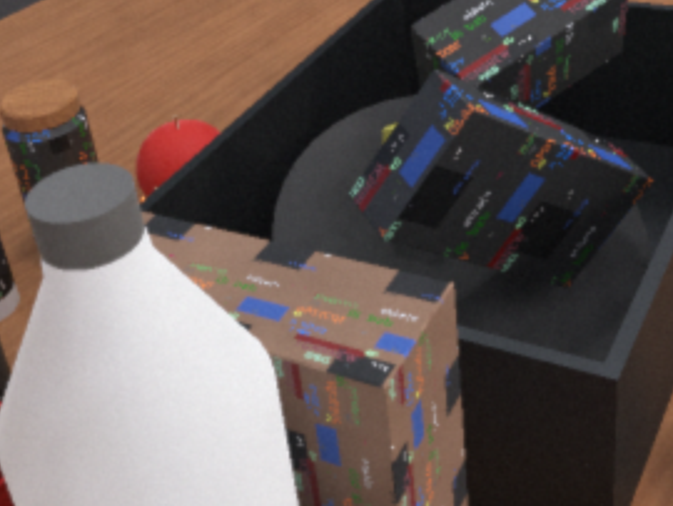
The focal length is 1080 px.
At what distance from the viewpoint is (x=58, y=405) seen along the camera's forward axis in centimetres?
30.8

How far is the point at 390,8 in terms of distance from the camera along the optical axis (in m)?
0.87

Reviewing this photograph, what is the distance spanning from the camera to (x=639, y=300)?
0.53 m

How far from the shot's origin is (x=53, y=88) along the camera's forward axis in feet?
2.56

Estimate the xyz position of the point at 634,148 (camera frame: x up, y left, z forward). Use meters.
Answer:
(0.083, -0.237, 0.856)

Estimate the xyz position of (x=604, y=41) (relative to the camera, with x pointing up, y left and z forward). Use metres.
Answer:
(0.146, -0.185, 0.737)

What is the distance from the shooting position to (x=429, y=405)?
15.72 inches

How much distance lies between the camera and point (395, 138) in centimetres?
59.1

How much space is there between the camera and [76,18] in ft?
3.94

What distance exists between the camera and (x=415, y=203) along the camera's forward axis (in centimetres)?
57.7

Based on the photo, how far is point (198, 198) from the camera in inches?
27.03
